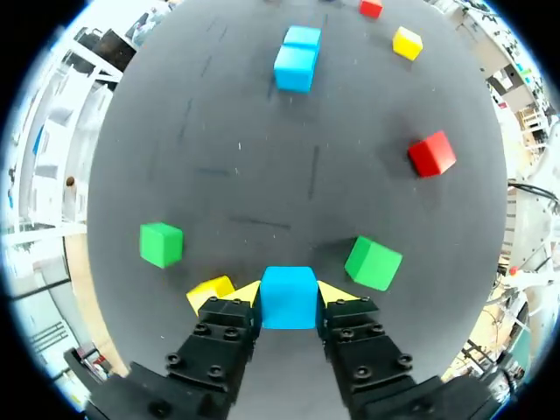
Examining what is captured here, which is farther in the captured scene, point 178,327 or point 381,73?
point 178,327

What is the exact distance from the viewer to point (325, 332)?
0.07 m

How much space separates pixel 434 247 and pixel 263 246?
0.547 ft

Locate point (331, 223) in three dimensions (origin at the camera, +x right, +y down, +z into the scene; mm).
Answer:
(34, 8, 145)

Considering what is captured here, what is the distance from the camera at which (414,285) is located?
0.14 meters

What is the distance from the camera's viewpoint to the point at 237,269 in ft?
0.49

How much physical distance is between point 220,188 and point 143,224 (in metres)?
0.11

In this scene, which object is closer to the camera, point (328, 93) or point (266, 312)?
point (266, 312)

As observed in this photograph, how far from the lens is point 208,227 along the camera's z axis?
150 mm

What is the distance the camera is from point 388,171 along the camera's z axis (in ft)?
0.46

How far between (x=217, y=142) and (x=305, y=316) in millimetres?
152

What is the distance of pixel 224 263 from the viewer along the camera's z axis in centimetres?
15.1

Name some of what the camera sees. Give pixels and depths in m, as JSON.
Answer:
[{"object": "green cube", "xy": [374, 261], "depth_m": 0.114}, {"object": "blue cube", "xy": [289, 293], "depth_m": 0.095}, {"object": "yellow cube", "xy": [210, 291], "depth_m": 0.124}]

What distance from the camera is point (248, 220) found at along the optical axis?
14.8 cm

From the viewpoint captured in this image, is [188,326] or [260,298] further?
[188,326]

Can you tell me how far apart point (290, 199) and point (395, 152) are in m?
0.10

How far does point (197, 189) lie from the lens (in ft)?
0.49

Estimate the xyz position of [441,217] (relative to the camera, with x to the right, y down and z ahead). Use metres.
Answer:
(0.154, 0.004, 0.138)
